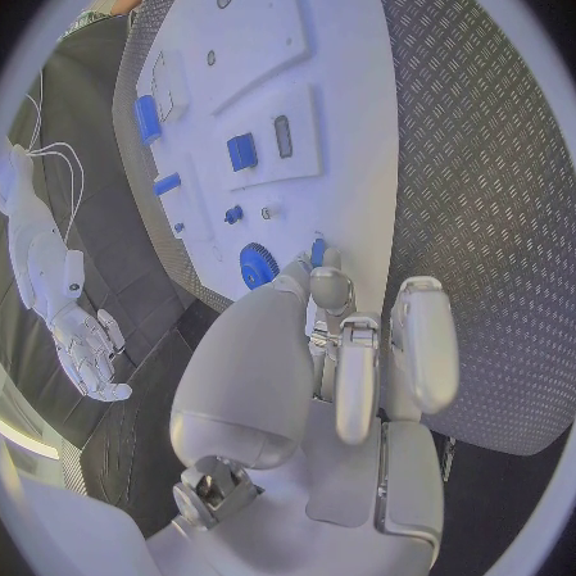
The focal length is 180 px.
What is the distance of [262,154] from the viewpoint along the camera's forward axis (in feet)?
0.410

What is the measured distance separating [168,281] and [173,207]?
105.8cm

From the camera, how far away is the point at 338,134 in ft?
0.306

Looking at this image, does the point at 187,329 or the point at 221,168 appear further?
the point at 187,329

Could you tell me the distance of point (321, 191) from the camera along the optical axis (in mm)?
122

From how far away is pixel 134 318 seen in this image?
0.904m

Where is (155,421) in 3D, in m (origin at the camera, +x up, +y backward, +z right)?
(-0.528, -0.615, -0.665)

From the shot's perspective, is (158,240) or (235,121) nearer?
(235,121)

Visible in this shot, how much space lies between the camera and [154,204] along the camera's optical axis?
357 millimetres

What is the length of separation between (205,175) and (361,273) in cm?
19.7

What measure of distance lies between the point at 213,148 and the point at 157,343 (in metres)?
1.341

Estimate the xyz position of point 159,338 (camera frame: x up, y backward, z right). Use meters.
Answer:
(-0.297, -1.092, -0.983)

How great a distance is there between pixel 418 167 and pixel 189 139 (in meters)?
0.237

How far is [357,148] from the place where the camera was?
0.092 meters

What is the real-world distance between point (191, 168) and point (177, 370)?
95.6 cm

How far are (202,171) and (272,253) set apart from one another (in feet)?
0.408

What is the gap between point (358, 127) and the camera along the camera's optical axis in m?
0.084

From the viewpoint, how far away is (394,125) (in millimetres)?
72

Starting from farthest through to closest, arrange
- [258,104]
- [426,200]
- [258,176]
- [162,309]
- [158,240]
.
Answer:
[162,309] > [158,240] > [258,176] > [258,104] > [426,200]

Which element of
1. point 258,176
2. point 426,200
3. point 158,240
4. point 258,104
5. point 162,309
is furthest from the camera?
point 162,309

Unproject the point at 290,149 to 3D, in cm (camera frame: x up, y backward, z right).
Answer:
(8.0, -11.0, 0.2)

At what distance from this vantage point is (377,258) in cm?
12.1

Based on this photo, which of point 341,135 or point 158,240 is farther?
point 158,240
